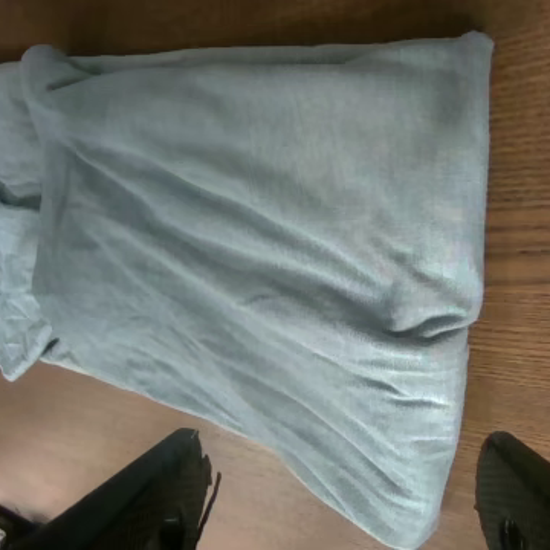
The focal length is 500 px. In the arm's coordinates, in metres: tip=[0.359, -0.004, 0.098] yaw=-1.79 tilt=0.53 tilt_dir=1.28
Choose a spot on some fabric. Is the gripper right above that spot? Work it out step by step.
Fabric: at (211, 203)
Where the gripper would land: (484, 280)
Gap right in the image ≈ -0.121 m
Gap up in the image ≈ 0.013 m
Image right, in the arm's axes = (cos(yaw), sin(yaw)) = (cos(-1.79), sin(-1.79)) = (-0.217, -0.976)
Image up, in the arm's axes = (-sin(yaw), cos(yaw)) = (0.976, -0.217)
Move = gap right · image right + gap up · image up = -0.121 · (-0.217, -0.976) + 0.013 · (0.976, -0.217) = (0.039, 0.115) m
Goal = tip + move = (0.359, -0.004) + (0.039, 0.115) = (0.398, 0.111) m
Distance to move = √(0.039² + 0.115²) = 0.121 m
Lined up (within 0.02 m)? 0.121 ≥ 0.02, so no
